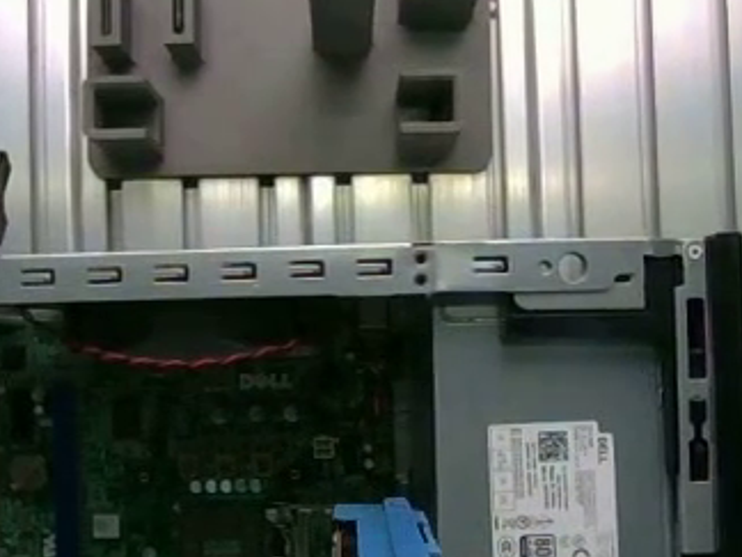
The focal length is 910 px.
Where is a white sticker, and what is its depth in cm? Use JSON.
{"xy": [550, 473], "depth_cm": 30.7}
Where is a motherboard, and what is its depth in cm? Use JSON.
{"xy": [124, 503], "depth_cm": 44.9}
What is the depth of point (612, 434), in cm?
30.7
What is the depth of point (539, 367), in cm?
30.8
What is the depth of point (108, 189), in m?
0.472
